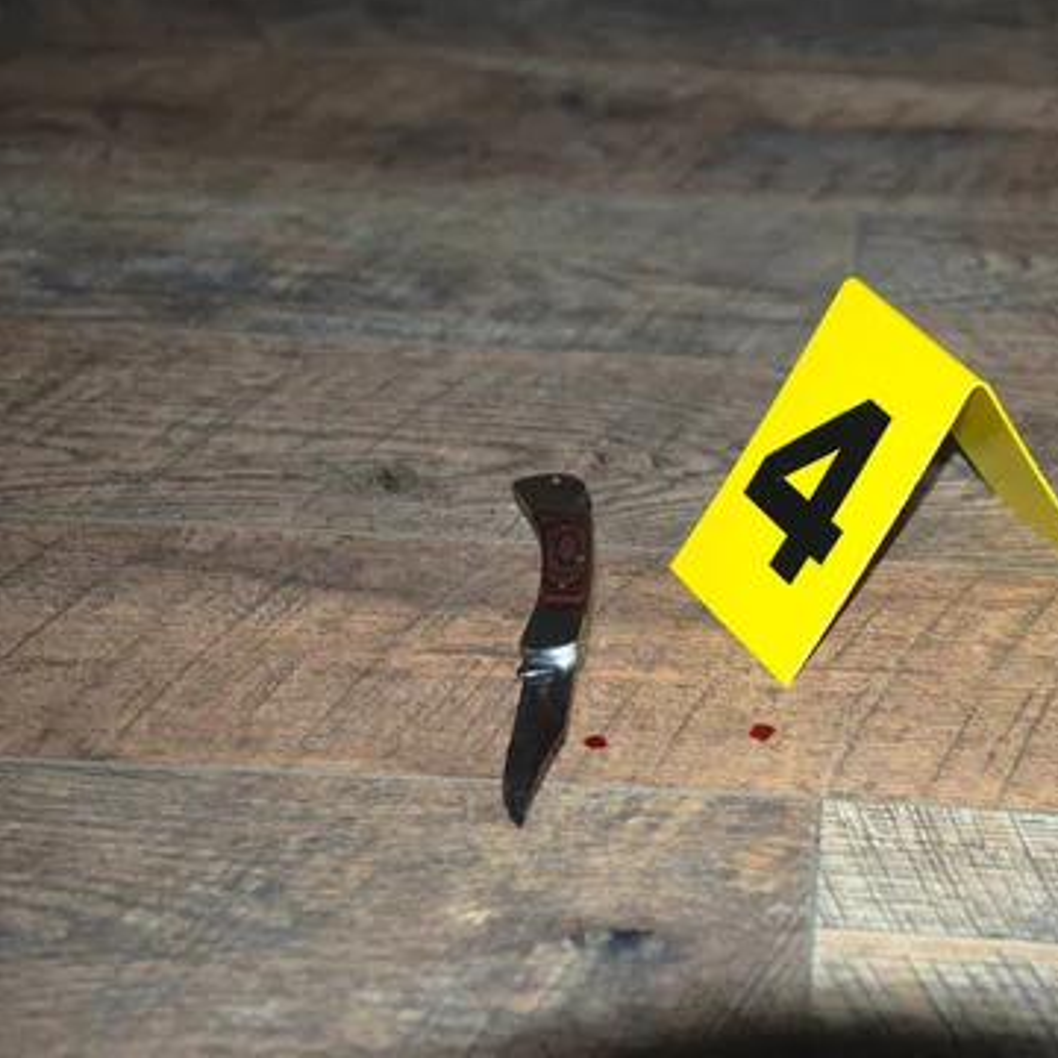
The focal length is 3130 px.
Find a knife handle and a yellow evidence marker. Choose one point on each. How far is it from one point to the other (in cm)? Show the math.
Knife handle: pixel (559, 536), depth: about 116.6 cm
Yellow evidence marker: pixel (850, 477), depth: about 109.6 cm
Offset in the image plane: about 11.0 cm
Depth offset = 116.6 - 109.6 = 7.0 cm
Total distance = sqrt(offset in the image plane^2 + depth offset^2) = sqrt(11.0^2 + 7.0^2) = 13.0 cm
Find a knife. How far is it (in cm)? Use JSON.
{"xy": [551, 630], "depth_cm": 110.5}
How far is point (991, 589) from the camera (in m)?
1.165
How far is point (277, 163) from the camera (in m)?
1.471
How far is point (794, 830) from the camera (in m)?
1.046
